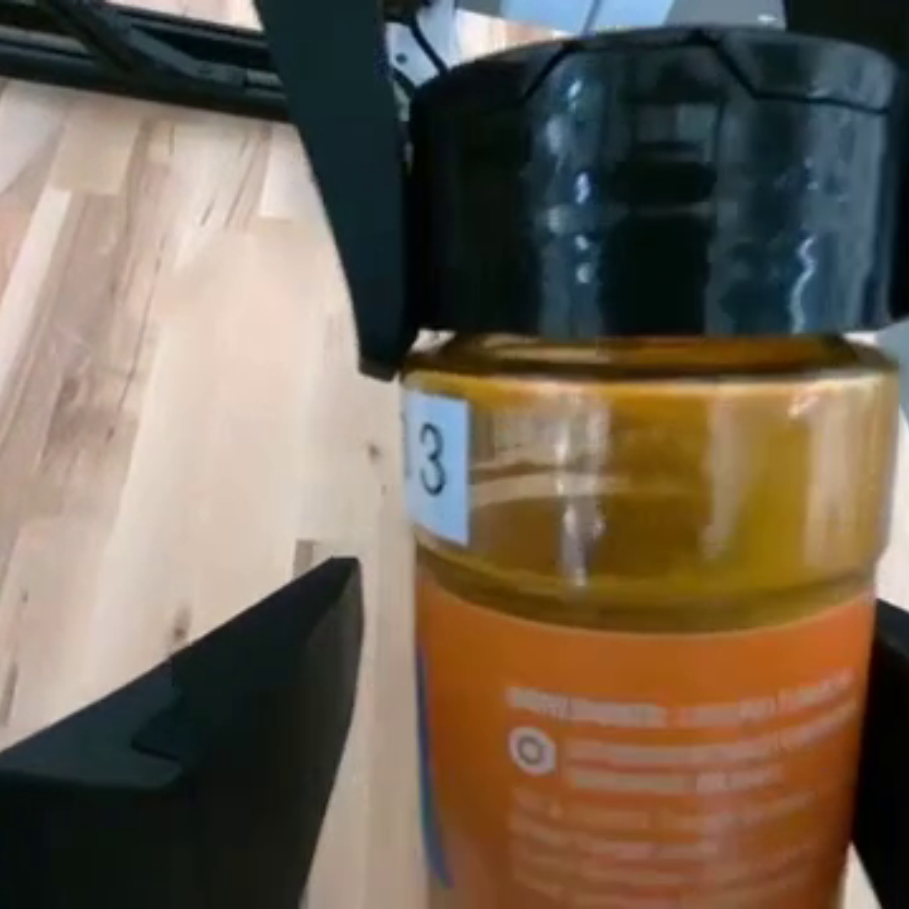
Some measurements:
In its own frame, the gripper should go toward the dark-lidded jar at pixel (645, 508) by 0.1 centimetres to the right and 3.0 centimetres up.
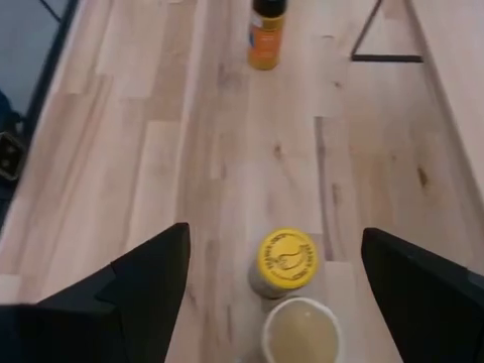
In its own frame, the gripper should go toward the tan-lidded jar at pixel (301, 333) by 2.9 centimetres to the right and 12.9 centimetres down.
